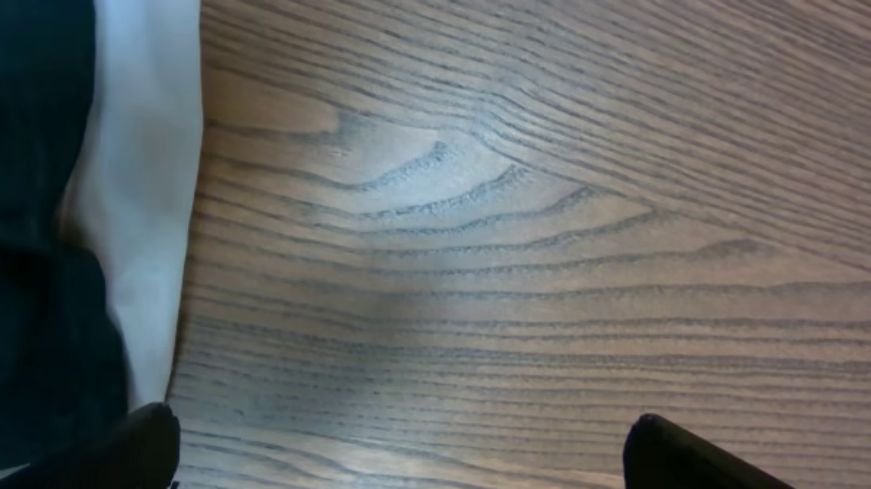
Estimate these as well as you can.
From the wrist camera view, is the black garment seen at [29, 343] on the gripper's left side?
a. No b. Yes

b

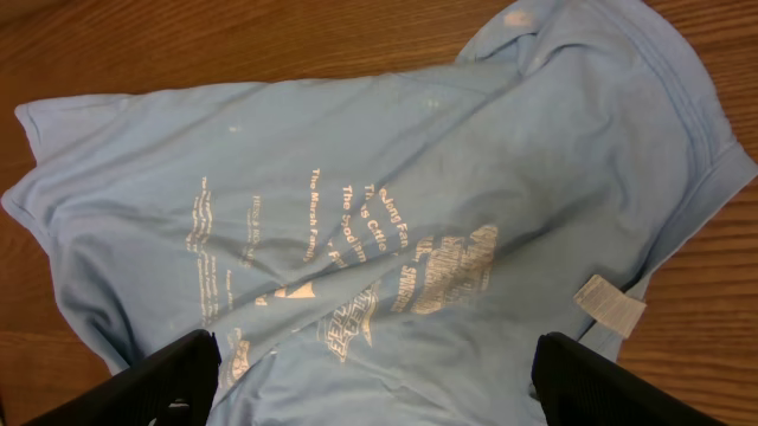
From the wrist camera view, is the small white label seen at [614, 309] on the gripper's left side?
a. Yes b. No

b

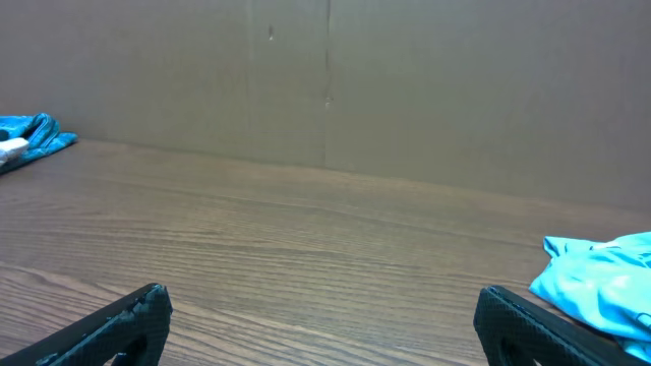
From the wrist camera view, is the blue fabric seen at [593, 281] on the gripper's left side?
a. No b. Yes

a

